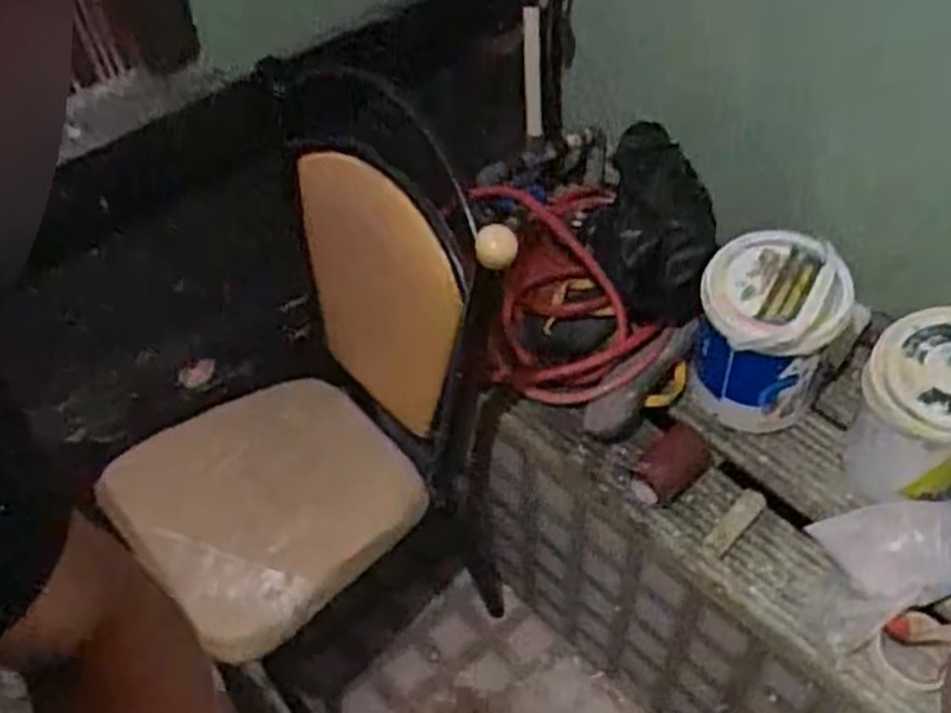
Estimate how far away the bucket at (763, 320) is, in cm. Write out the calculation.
Edge pixels: (772, 230), (772, 432)
True size ≈ 25.2 cm
Apparent size = 432 − 230 = 202 px
Focal length ≈ 850 px
Distance = focal length × true size ÷ apparent size = 850 × 25.2 ÷ 202 = 106.0 cm
